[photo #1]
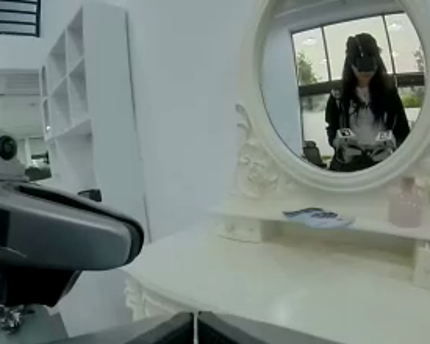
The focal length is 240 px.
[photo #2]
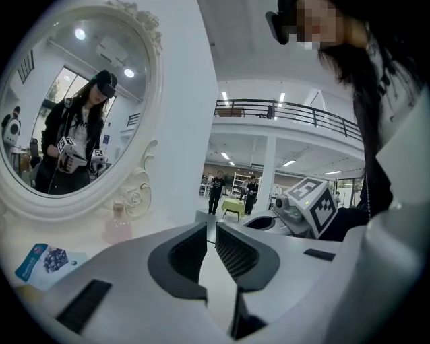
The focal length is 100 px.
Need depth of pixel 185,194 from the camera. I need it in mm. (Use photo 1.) 1002 mm from the camera.
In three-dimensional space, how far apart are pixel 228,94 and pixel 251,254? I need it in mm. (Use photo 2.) I get 5514 mm.
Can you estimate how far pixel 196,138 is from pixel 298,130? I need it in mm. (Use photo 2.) 2672 mm
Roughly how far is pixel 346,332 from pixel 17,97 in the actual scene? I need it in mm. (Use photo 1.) My estimate is 3663 mm.
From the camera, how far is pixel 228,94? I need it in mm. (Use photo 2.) It's roughly 4089 mm from the lens.
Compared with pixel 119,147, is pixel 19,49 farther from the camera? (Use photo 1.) Yes
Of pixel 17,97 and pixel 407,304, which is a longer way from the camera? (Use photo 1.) Pixel 17,97 is farther.
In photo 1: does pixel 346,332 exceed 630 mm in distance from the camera No
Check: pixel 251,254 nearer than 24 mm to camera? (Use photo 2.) No
